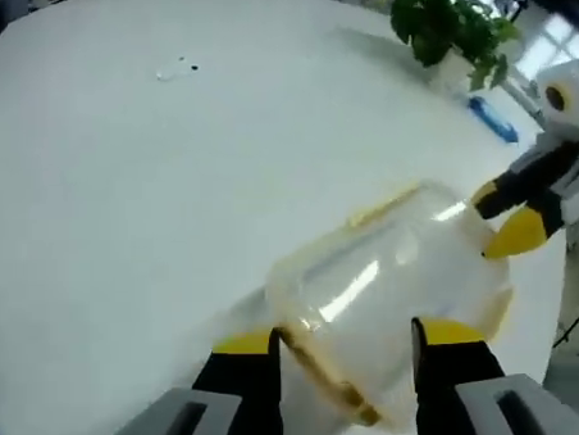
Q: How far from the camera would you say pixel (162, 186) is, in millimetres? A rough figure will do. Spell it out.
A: two hundred six millimetres
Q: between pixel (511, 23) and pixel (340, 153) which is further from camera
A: pixel (511, 23)
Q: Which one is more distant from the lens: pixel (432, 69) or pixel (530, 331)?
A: pixel (432, 69)
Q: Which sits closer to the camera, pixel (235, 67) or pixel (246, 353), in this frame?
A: pixel (246, 353)
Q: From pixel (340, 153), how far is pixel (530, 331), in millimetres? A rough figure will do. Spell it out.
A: three hundred thirty-one millimetres
